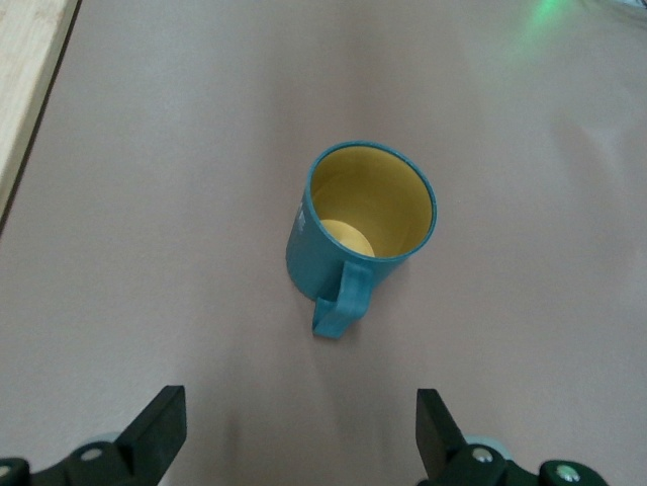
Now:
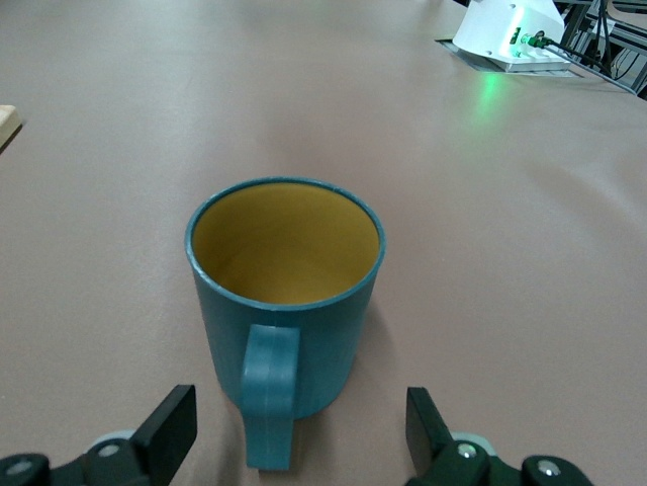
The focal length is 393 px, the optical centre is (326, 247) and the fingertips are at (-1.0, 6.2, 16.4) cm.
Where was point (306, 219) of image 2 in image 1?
[376, 172]
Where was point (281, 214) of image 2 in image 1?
[359, 165]
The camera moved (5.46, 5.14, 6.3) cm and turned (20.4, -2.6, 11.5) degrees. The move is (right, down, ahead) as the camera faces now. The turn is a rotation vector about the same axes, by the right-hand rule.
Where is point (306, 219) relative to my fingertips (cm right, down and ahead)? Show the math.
Same point in image 1: (376, 172)
Lens distortion: small
Without the rotation = (376, 172) rotated by (-20.4, 2.6, -11.5) degrees = (392, 302)
Disparity in x = 392 − 306 = 86 px
Pixels from centre = 392 − 326 = 66 px
Depth = (focal length × move right − pixels from centre × move ahead) / disparity = (393 × 5.46 − 66 × 6.3) / 86 = (2145.78 − 415.8) / 86 = 1729.98 / 86 = 20.1 cm
Right of the camera = (x − centre x) × depth / focal length = (306 − 326) × 20.1 / 393 = -1.0 cm
Down from the camera = (y − centre y) × depth / focal length = (219 − 247) × 20.1 / 393 = -1.4 cm
From the fingertips = (right, down, depth) − fingertips = (-1.0, -1.4, 20.1) − (-1.0, 6.2, 16.4) = (0.0, -7.6, 3.7) cm
Is that point where the fingertips would close? no
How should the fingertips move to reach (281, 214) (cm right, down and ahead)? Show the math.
Same point in image 1: (359, 165)
Lens distortion: small
Without the rotation = (359, 165) rotated by (-20.4, 2.6, -11.5) degrees = (374, 299)
Disparity in x = 374 − 281 = 93 px
Pixels from centre = 374 − 326 = 48 px
Depth = (focal length × move right − pixels from centre × move ahead) / disparity = (393 × 5.46 − 48 × 6.3) / 93 = (2145.78 − 302.4) / 93 = 1843.38 / 93 = 19.8 cm
Right of the camera = (x − centre x) × depth / focal length = (281 − 326) × 19.8 / 393 = -2.3 cm
Down from the camera = (y − centre y) × depth / focal length = (214 − 247) × 19.8 / 393 = -1.7 cm
From the fingertips = (right, down, depth) − fingertips = (-2.3, -1.7, 19.8) − (-1.0, 6.2, 16.4) = (-1.3, -7.9, 3.4) cm
Is that point where the fingertips would close? no
